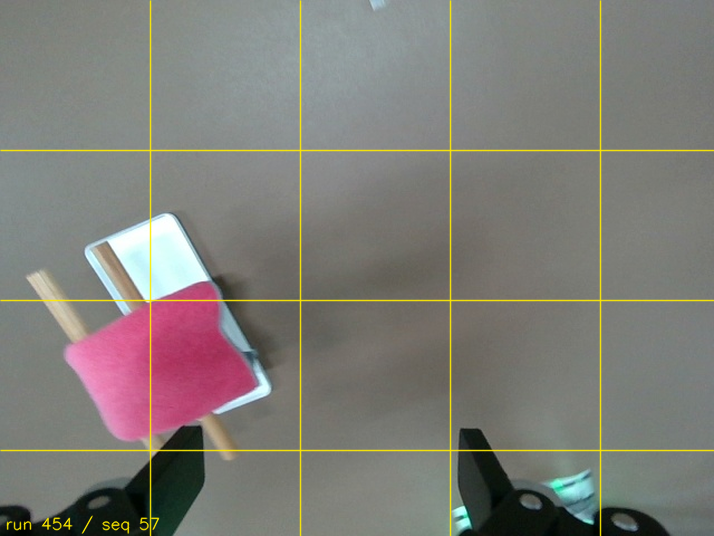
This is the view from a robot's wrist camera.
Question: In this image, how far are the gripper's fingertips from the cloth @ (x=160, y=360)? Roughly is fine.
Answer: It measures 0.27 m.

